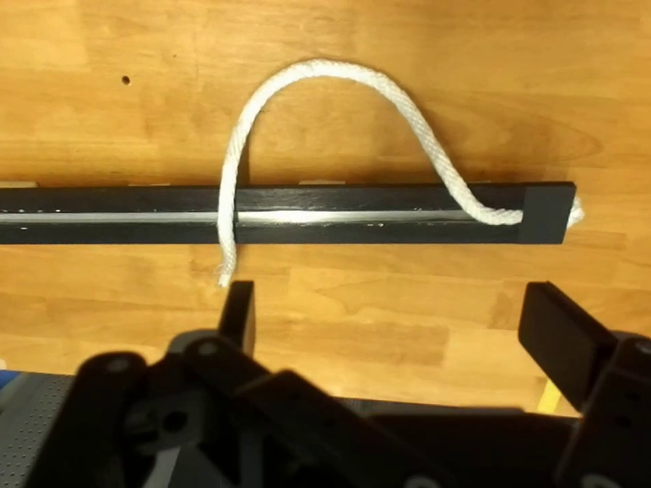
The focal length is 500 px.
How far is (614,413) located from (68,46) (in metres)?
0.589

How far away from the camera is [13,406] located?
1.411 m

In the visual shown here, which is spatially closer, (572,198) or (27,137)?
(572,198)

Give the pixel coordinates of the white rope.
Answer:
[329, 68]

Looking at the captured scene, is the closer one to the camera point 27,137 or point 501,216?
point 501,216

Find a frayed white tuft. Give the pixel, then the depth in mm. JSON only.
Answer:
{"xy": [576, 213], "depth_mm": 555}

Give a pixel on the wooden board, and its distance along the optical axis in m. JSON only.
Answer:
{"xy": [296, 232], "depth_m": 0.554}

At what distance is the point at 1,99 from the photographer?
1.791 feet

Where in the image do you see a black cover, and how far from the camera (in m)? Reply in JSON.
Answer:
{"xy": [546, 213], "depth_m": 0.534}

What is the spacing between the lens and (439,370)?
0.714 m

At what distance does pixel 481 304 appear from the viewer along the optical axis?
0.658 m

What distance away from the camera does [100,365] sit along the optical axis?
10.3cm

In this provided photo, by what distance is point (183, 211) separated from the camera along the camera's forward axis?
0.542 metres

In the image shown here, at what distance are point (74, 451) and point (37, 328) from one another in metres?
0.734

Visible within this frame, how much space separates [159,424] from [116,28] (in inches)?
20.11

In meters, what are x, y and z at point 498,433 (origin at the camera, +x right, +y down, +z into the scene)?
(0.031, 0.034, 0.092)

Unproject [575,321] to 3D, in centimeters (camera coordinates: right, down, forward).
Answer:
(6.6, 2.1, 13.5)

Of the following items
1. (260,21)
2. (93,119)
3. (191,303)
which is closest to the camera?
(260,21)

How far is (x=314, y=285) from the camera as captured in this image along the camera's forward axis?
65.2 cm

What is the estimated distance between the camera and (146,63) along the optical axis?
1.718 feet

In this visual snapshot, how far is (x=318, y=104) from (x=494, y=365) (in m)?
0.436
